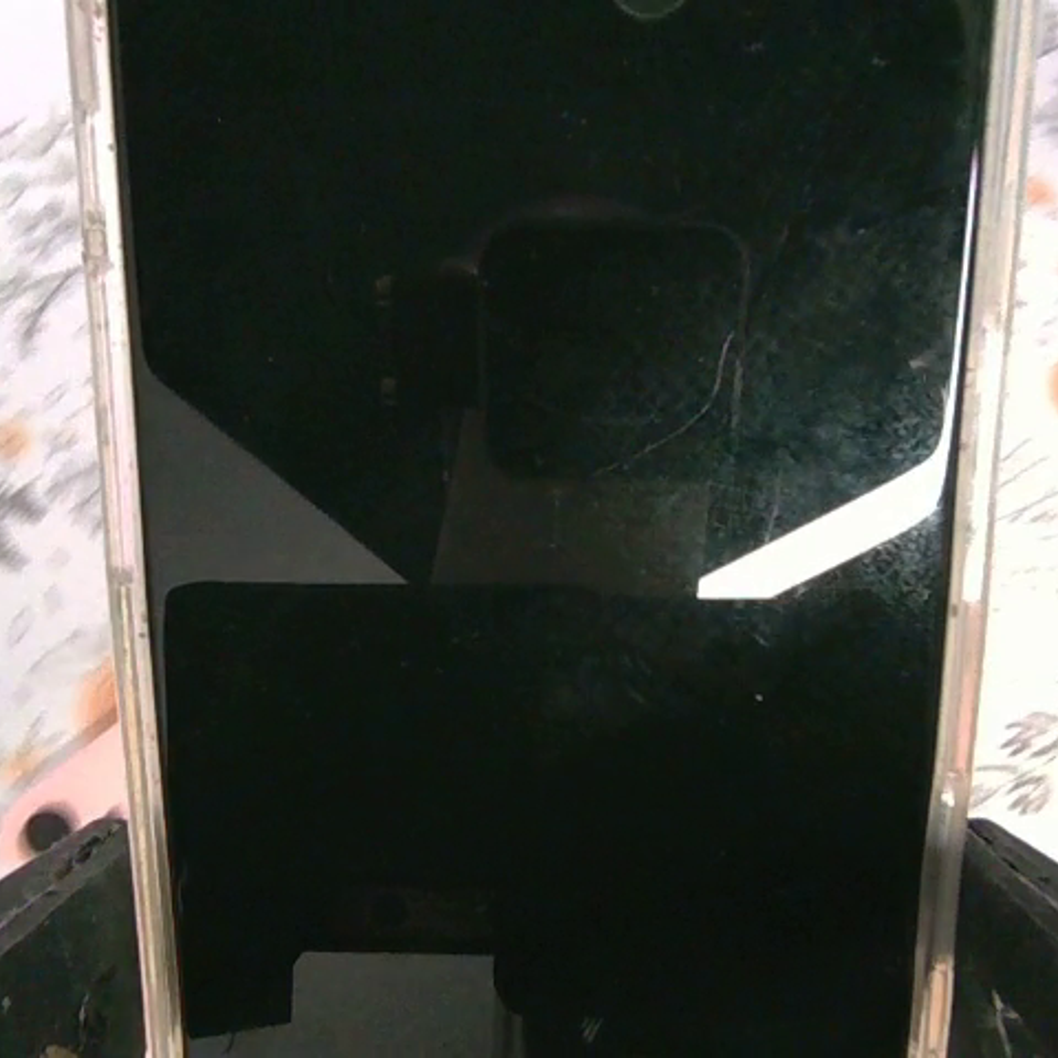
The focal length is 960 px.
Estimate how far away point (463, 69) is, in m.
0.073
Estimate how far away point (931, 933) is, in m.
0.084
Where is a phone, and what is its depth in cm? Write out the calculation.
Position in the image: (547, 270)
Edge pixels: (106, 529), (986, 529)
Apparent size = 986 - 106 = 880 px
Physical size ≈ 7.3 cm
Depth = focal length * physical size / apparent size = 960 * 7.3 / 880 = 8.0 cm
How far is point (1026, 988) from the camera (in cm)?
7.5
